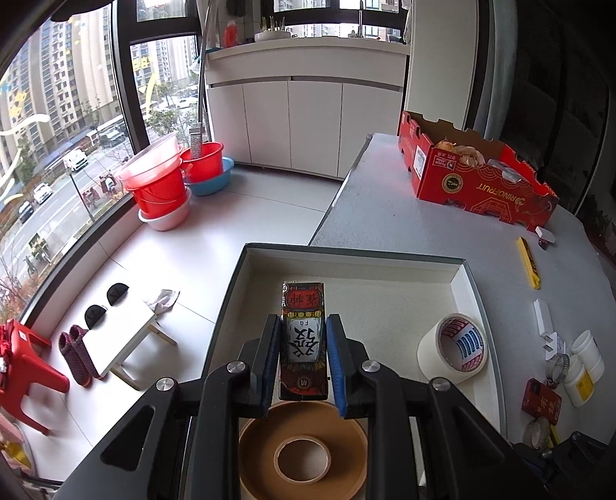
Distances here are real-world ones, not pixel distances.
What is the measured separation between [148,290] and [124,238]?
1.618 ft

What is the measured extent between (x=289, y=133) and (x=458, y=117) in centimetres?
87.6

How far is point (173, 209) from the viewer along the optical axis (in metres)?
1.057

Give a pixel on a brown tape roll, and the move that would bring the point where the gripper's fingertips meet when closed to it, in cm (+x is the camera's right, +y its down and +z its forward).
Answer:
(302,454), offset (0.1, 8.1, -2.2)

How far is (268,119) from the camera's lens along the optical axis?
1.146 meters

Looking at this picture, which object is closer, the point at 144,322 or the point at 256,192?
the point at 144,322

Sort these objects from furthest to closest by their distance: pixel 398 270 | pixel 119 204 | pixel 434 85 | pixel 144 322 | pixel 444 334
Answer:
1. pixel 119 204
2. pixel 434 85
3. pixel 144 322
4. pixel 398 270
5. pixel 444 334

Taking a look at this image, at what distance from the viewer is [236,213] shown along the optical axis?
117.9 cm

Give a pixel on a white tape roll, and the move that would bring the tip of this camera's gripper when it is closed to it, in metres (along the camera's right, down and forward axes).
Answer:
[454, 348], offset (0.130, 0.038, 0.032)

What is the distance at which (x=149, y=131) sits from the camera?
1.024m

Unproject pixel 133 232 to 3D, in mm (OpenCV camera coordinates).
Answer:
(-989, -178, 1123)

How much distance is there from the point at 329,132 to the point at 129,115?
1107 millimetres

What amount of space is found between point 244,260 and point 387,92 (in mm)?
1069

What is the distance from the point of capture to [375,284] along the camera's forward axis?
21.0cm

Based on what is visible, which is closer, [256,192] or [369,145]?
[369,145]

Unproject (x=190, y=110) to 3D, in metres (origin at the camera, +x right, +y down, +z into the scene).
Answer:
(-0.737, -1.005, 1.201)

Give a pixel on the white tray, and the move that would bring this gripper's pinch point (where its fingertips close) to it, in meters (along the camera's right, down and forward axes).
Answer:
[466,284], offset (0.150, -0.015, 0.047)

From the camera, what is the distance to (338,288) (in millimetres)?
208

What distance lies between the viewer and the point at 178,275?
918 millimetres

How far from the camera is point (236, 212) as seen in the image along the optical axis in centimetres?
118.4
